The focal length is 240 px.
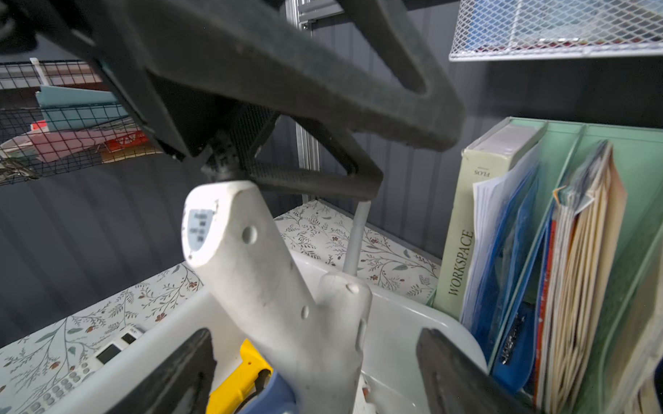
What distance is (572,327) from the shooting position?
0.783 ft

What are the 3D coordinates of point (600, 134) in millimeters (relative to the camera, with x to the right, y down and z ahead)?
(333, -84, 317)

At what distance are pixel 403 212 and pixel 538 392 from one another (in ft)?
1.249

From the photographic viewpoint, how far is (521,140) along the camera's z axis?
286 millimetres

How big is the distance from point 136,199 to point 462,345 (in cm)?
61.3

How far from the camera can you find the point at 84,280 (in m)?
0.461

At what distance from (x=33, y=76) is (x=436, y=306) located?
66.7 cm

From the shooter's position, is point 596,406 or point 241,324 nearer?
point 241,324

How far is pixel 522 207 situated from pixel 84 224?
0.691 metres

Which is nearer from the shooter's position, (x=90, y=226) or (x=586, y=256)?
(x=586, y=256)

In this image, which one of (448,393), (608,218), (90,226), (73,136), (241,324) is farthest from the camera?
(90,226)

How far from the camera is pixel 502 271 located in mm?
273

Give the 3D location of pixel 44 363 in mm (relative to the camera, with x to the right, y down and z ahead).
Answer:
(-443, 226, 357)

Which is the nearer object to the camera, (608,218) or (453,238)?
(608,218)

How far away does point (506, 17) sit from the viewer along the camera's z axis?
0.258 metres

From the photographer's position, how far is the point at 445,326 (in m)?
0.273

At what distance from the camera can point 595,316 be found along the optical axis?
22.6cm

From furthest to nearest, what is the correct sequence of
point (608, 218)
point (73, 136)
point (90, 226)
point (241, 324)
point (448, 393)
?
point (90, 226), point (73, 136), point (608, 218), point (241, 324), point (448, 393)

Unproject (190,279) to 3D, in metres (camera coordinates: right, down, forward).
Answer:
(-0.301, 0.143, 0.506)

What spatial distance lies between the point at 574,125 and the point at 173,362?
46.3cm

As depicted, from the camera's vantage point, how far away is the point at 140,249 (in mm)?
525

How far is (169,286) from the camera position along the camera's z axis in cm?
48.9

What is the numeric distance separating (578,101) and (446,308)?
0.315m
